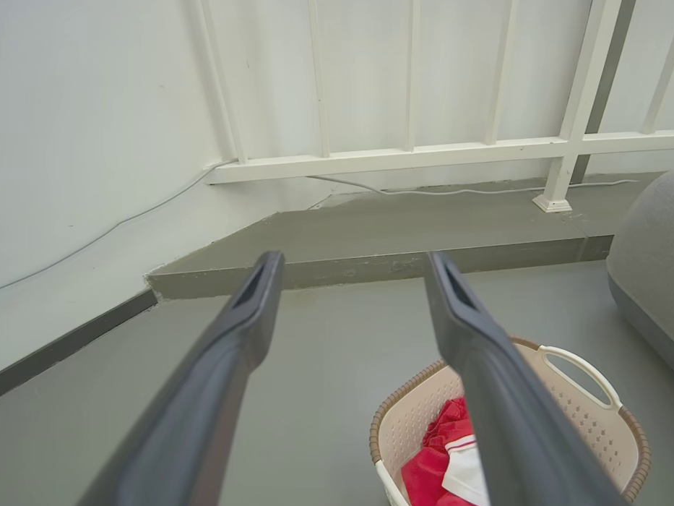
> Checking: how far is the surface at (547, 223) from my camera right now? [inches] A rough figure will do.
34 inches.
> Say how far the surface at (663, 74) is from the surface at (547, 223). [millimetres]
427 millimetres.
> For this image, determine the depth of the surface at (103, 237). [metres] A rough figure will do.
0.70 metres.
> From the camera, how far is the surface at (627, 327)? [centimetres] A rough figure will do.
67 centimetres.
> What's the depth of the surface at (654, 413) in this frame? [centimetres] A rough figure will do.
53 centimetres.
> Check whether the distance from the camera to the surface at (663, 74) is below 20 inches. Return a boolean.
False
